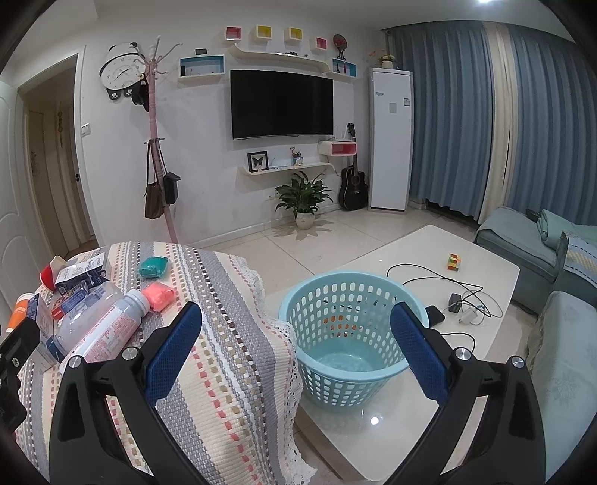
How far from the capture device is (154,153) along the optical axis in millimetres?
1248

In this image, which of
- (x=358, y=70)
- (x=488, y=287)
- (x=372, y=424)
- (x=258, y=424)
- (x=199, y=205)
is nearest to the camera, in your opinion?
(x=258, y=424)

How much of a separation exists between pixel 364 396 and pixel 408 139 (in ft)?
8.28

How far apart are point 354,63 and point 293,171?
156.7 centimetres

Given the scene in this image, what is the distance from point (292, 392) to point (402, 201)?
8.588 ft

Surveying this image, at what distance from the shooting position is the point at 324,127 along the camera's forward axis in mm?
2112

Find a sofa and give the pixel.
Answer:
(560, 335)

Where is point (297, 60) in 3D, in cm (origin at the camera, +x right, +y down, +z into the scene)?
(-1.6, -170.9, 166.7)

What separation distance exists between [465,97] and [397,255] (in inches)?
85.74

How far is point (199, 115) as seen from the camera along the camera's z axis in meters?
1.51

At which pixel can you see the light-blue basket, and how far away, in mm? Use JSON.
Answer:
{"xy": [350, 335], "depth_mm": 540}

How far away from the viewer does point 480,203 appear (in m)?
1.88

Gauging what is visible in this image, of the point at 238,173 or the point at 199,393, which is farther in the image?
the point at 238,173

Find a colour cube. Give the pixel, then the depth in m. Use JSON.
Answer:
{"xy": [453, 261], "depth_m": 0.866}

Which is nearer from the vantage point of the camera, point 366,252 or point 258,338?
point 258,338

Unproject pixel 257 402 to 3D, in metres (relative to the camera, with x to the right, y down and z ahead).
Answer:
(-0.042, 0.164, 0.191)

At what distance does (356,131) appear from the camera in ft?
7.96

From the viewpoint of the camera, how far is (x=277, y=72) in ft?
5.29

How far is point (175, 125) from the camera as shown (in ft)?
4.70

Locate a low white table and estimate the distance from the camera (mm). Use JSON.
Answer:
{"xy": [481, 276], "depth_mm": 805}

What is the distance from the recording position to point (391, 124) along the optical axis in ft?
6.98
